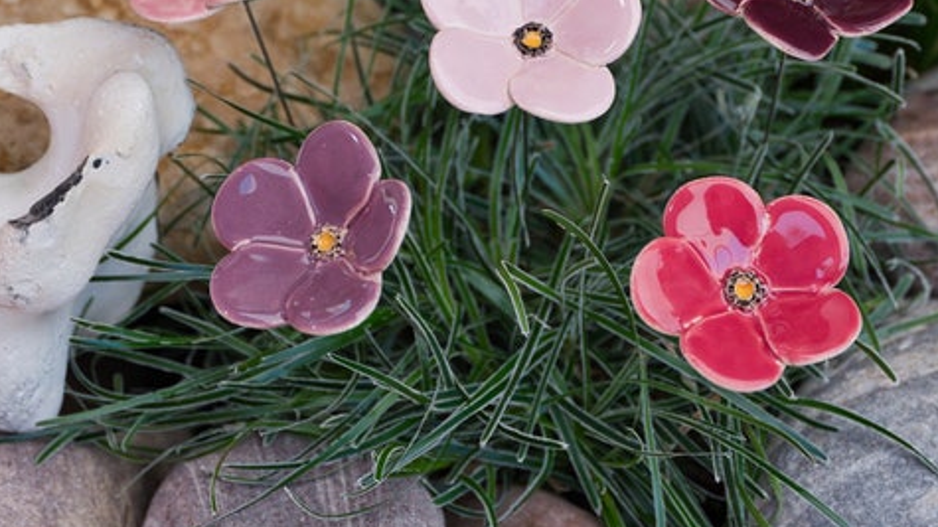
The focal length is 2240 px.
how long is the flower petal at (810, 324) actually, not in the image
I make the flower petal at (810, 324) about 0.8 in.
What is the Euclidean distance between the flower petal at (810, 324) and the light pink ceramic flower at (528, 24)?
About 3.3 in apart.
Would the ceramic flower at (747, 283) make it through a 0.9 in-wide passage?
no
